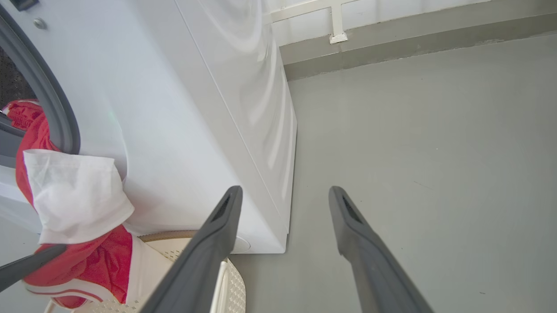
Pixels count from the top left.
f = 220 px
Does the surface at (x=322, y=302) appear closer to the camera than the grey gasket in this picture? no
